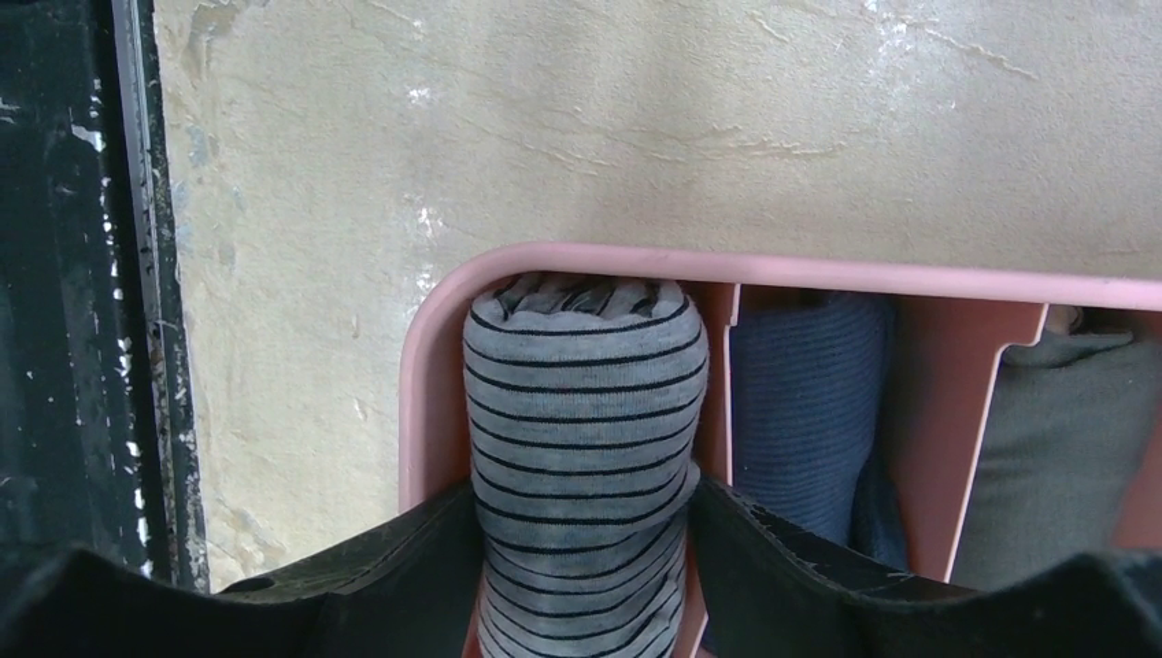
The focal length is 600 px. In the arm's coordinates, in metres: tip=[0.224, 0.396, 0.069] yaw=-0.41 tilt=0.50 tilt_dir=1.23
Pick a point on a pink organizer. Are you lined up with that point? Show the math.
Pink organizer: pixel (974, 321)
Going straight down, the gripper lands at: (582, 483)
Offset right in the image ≈ 0.090 m
Offset up in the image ≈ 0.041 m
Image right, in the arm's axes = (cos(yaw), sin(yaw)) = (cos(-0.41), sin(-0.41)) = (0.917, -0.399)
Image up, in the arm's axes = (-sin(yaw), cos(yaw)) = (0.399, 0.917)
Move = offset right × image right + offset up × image up = 0.090 × (0.917, -0.399) + 0.041 × (0.399, 0.917) = (0.099, 0.002) m
Target = tip + move = (0.224, 0.396) + (0.099, 0.002) = (0.323, 0.398) m
Length of the move = √(0.099² + 0.002²) = 0.099 m
Lined up (within 0.02 m)? 0.099 ≥ 0.02, so no
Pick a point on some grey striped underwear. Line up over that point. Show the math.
Grey striped underwear: pixel (587, 355)
Going straight down, the gripper lands at: (582, 483)
Offset right in the image ≈ 0.002 m
Offset up in the image ≈ 0.042 m
Image right, in the arm's axes = (cos(yaw), sin(yaw)) = (cos(-0.41), sin(-0.41)) = (0.917, -0.399)
Image up, in the arm's axes = (-sin(yaw), cos(yaw)) = (0.399, 0.917)
Move = offset right × image right + offset up × image up = 0.002 × (0.917, -0.399) + 0.042 × (0.399, 0.917) = (0.019, 0.038) m
Target = tip + move = (0.224, 0.396) + (0.019, 0.038) = (0.243, 0.434) m
Length of the move = √(0.019² + 0.038²) = 0.042 m
Lined up before the move (within 0.02 m)? 0.042 ≥ 0.02, so no
